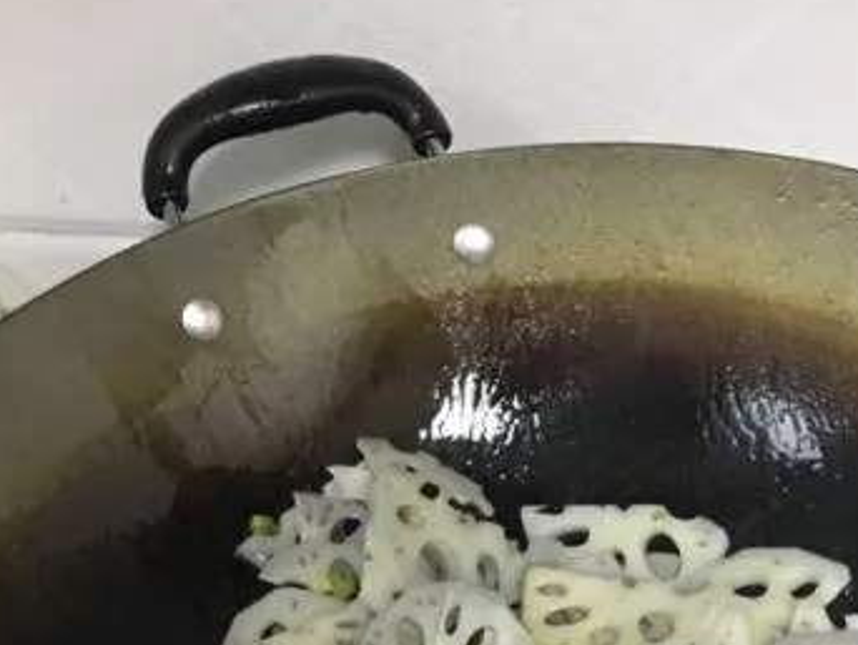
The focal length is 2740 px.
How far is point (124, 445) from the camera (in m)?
0.867
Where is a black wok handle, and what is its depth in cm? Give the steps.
Position in the image: (279, 111)
Endpoints: (146, 149), (417, 84)
Span in pixels = sqrt((417 - 146)^2 + (149 - 84)^2) = 279 px
Physical span: about 8.9 cm
Depth = focal length * physical span / span in pixels = 2740 * 8.9 / 279 = 87.4 cm
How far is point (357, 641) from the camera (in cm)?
86.9
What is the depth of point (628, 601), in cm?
87.5
